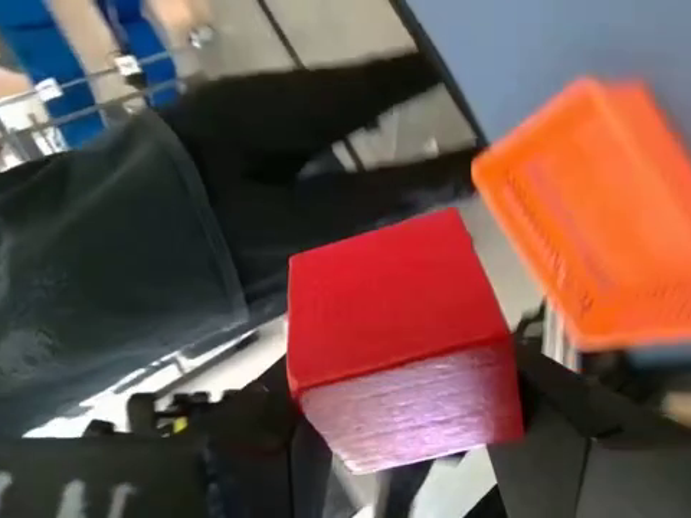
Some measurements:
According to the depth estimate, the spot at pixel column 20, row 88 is 105.7 in from the camera.
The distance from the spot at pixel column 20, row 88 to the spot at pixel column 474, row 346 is 132.6 in.
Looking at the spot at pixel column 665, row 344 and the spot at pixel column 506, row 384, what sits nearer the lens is the spot at pixel column 506, row 384.
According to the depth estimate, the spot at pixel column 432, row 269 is 2.7 in from the camera.
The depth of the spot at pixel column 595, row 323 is 12.7 in.
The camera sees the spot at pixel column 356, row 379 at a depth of 2.4 in.
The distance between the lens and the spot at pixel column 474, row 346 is 2.4 in.
